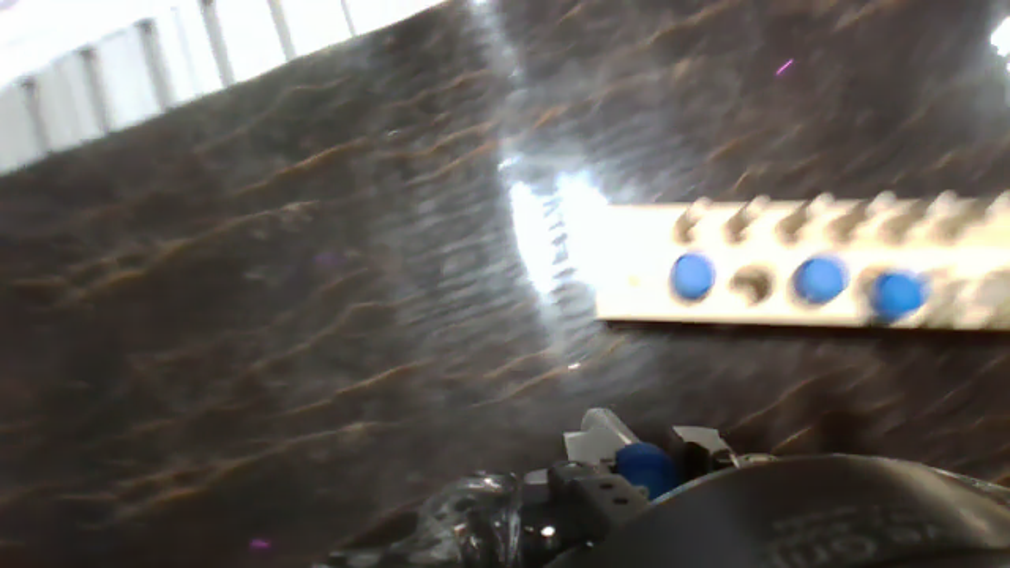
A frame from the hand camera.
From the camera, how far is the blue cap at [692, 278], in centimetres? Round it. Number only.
33
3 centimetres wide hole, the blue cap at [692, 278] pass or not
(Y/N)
Y.
